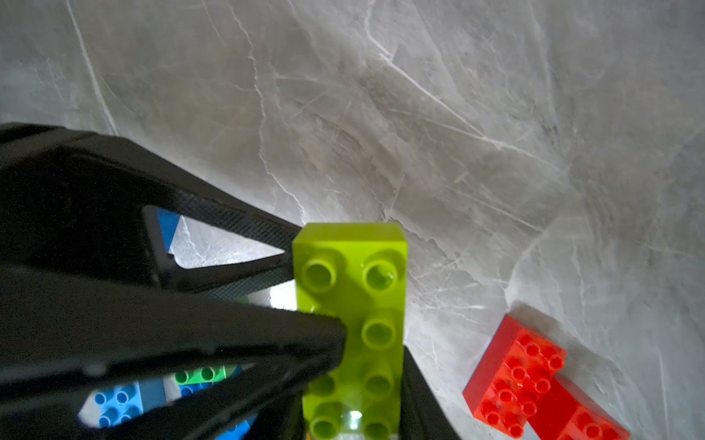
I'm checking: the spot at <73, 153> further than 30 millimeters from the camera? yes
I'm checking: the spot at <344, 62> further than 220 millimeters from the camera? no
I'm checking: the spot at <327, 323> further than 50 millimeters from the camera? yes
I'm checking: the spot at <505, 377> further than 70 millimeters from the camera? yes
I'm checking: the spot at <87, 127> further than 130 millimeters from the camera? yes
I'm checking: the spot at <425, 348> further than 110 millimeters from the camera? yes
